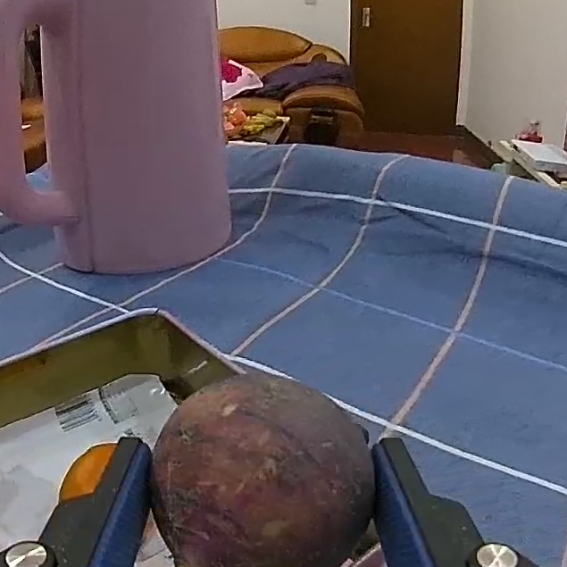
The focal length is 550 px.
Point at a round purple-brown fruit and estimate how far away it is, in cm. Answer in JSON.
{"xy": [262, 498], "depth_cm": 9.5}
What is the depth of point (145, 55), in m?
0.313
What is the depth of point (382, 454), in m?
0.109
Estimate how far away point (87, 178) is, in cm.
34.2
